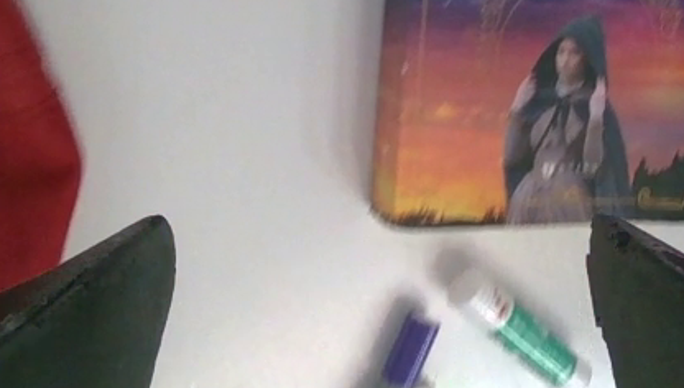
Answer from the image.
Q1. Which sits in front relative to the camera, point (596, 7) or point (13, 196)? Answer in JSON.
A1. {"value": "point (13, 196)"}

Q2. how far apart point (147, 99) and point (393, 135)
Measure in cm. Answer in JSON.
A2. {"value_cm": 8.8}

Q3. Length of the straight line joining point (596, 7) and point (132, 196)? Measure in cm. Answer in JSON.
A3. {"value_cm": 18.3}

